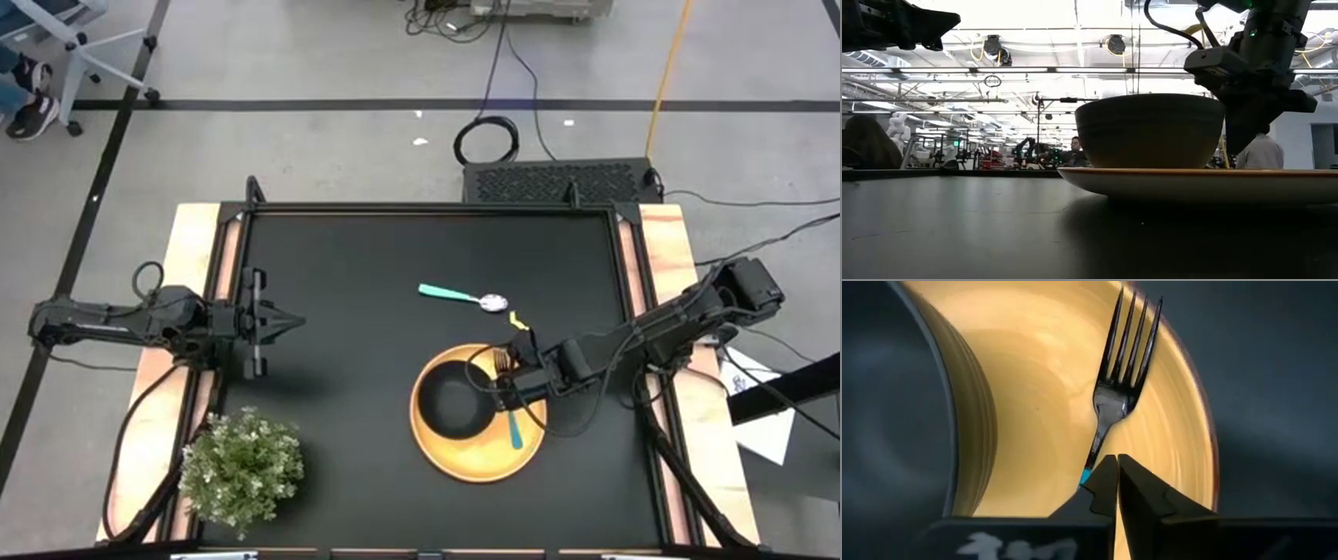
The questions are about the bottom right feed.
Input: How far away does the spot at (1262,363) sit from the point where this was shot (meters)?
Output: 0.13 meters.
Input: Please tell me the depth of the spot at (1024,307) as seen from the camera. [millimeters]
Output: 142 millimeters.
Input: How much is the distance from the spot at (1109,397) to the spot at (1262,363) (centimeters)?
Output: 8 centimeters.
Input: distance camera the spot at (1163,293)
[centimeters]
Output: 14 centimeters.
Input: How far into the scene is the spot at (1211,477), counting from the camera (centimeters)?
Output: 12 centimeters.
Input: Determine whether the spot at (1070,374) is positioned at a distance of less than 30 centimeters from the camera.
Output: Yes.
